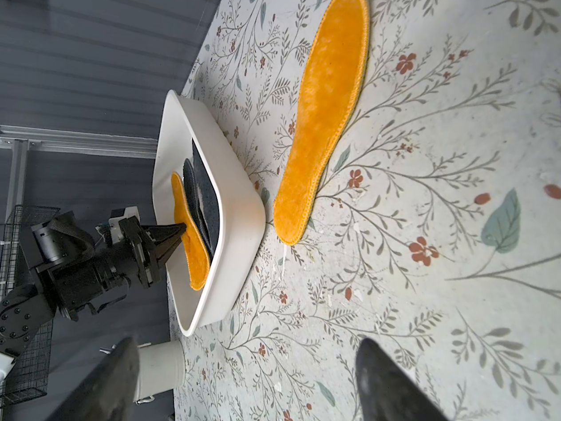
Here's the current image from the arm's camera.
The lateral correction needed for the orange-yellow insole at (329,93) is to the right.
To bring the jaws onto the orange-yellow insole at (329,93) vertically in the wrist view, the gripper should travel 35 millimetres up.
